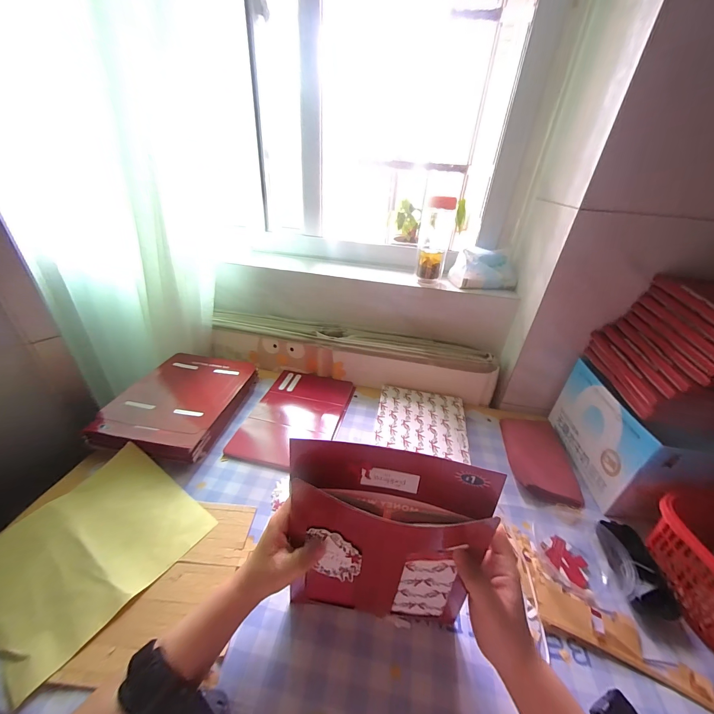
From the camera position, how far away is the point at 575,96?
57.1 centimetres

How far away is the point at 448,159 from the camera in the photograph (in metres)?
0.956

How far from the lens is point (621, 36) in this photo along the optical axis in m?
0.437

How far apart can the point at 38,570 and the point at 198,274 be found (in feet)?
1.735

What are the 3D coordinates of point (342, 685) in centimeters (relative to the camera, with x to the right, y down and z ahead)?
(-1.5, 33.5, 31.2)

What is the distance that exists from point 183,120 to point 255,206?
0.798 ft

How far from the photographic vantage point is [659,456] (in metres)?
0.420

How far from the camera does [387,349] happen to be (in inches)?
27.30

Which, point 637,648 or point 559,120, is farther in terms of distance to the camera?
point 559,120

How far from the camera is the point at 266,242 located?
857 mm

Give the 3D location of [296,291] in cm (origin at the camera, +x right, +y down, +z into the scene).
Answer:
(-17.1, -18.7, 86.4)

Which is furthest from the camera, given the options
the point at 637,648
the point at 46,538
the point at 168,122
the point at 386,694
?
the point at 168,122

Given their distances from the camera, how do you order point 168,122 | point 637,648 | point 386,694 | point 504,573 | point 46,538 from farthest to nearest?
point 168,122, point 46,538, point 637,648, point 386,694, point 504,573

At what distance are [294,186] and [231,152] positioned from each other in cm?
17.5

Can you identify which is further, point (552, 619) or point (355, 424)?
point (355, 424)

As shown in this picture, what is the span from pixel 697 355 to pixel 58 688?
82.7 cm

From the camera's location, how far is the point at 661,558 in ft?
1.337

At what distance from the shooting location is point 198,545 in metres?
0.414

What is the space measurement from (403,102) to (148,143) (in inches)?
26.97

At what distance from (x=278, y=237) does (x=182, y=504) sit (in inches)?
27.59

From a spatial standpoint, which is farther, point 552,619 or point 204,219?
point 204,219

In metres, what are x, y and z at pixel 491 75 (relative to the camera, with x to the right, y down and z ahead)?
(0.358, -0.750, 0.813)

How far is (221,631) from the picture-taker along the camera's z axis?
0.987ft
